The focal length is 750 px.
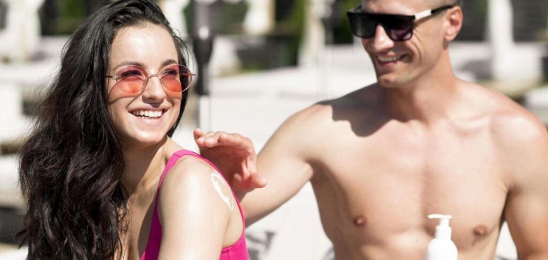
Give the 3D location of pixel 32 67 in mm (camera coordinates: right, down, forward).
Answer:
(-3169, -816, 9867)

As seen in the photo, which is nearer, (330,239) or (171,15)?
(330,239)

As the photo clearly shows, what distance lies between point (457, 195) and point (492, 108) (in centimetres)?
31

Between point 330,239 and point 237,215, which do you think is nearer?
point 237,215

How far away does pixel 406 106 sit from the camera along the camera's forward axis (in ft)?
8.15

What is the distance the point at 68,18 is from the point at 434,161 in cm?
1507

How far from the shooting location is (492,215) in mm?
2439

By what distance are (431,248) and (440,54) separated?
776 millimetres

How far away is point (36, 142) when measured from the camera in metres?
2.12

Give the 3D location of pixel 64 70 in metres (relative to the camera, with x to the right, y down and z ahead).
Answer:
(-0.55, -0.16, 1.98)

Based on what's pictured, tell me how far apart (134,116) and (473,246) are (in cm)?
122

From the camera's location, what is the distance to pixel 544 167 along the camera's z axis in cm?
239

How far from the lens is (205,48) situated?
164 inches

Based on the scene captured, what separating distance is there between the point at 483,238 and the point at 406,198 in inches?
11.0

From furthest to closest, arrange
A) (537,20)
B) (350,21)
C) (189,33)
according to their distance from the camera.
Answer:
(537,20) > (189,33) > (350,21)

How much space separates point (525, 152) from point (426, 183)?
1.07 ft

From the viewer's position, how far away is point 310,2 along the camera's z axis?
37.0 feet

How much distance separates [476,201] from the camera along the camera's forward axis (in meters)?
2.43

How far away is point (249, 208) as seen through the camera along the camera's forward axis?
249 centimetres

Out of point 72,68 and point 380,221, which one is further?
point 380,221

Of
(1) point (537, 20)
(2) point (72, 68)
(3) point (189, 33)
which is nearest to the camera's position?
(2) point (72, 68)

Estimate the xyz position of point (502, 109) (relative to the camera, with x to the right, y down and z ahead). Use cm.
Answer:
(75, -7, 246)

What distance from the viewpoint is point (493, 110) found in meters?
2.46
